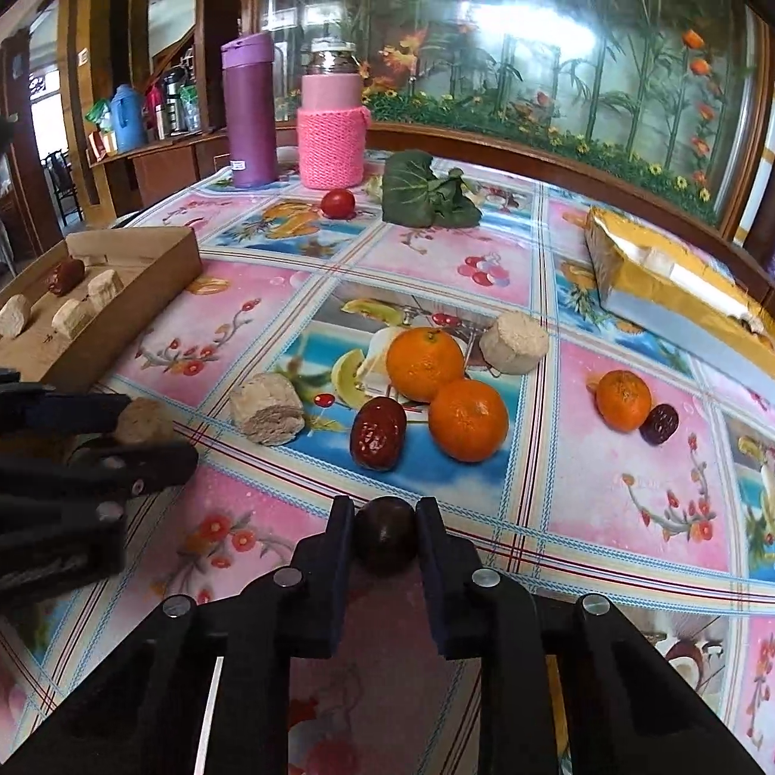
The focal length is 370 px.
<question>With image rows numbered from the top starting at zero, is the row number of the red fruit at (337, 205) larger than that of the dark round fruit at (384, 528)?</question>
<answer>no</answer>
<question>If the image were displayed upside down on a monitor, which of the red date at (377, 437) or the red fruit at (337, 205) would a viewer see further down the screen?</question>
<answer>the red fruit</answer>
